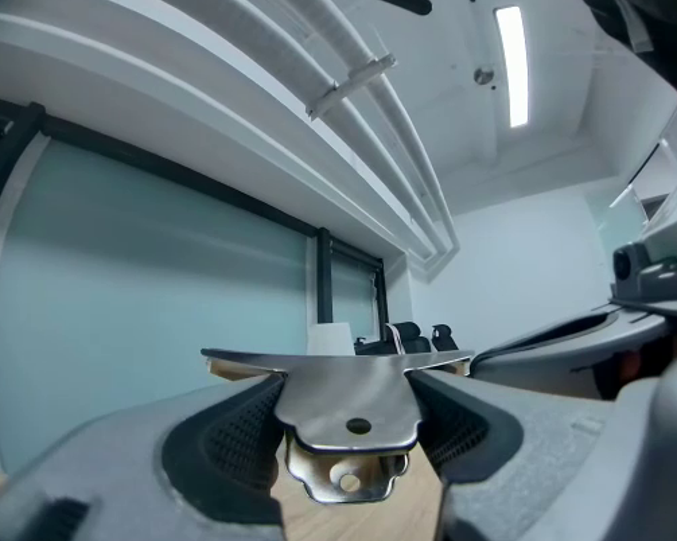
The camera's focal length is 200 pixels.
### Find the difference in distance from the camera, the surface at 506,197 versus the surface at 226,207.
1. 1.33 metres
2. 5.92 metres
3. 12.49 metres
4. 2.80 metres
1.

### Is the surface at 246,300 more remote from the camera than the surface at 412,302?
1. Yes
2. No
2.

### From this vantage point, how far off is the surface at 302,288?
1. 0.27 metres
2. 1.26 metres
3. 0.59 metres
2.

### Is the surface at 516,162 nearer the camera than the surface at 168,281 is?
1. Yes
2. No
2.

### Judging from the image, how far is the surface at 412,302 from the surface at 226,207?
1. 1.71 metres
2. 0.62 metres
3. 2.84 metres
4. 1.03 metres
1.

